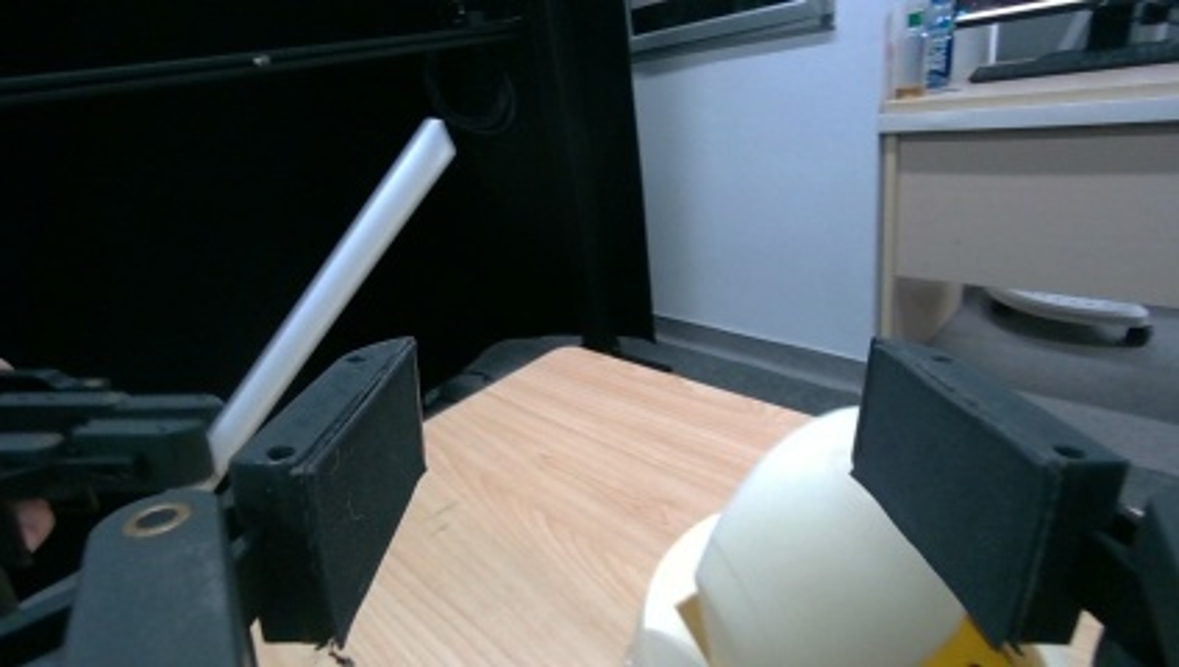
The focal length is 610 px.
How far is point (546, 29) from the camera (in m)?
1.507
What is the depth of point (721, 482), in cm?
49.3
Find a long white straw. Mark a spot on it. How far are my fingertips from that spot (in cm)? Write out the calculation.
Where the fingertips would meet: pixel (636, 368), depth ~ 11.2 cm
Long white straw: pixel (426, 154), depth ~ 19.5 cm
Forward = object depth - fingertip depth = 19.5 - 11.2 = 8.3 cm
Right of the fingertips ~ -6.1 cm
Down from the fingertips ~ -6.4 cm
Distance = sqrt(forward**2 + right**2 + down**2) = sqrt(8.3**2 + (-6.1)**2 + (-6.4)**2) = 12.1 cm
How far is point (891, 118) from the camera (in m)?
1.321
